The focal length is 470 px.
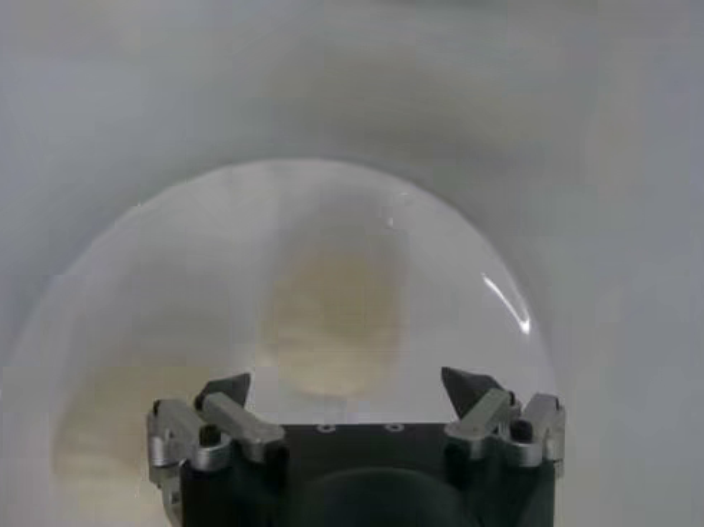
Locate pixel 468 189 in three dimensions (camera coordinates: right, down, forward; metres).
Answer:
(0.074, -0.047, 0.307)

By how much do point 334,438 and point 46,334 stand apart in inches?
6.29

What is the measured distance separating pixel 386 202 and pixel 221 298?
10.6cm

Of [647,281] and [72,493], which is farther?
[647,281]

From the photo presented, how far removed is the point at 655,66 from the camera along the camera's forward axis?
1.149ft

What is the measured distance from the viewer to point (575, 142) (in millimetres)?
330

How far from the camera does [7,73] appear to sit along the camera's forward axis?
0.764 feet

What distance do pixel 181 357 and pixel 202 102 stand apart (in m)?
0.141

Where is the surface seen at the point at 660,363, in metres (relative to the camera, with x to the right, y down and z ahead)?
(0.224, 0.073, 0.351)

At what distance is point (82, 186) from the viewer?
242mm

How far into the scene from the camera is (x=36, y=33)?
0.778 feet

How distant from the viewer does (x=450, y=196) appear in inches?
11.94

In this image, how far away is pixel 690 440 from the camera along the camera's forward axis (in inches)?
14.16

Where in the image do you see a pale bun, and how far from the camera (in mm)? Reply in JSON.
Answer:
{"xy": [331, 318], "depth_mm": 274}

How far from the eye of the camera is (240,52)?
26.7 centimetres

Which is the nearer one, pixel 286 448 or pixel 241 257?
pixel 286 448

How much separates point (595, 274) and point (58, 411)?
0.341 metres

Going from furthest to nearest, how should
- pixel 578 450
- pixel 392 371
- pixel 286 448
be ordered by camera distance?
1. pixel 578 450
2. pixel 392 371
3. pixel 286 448
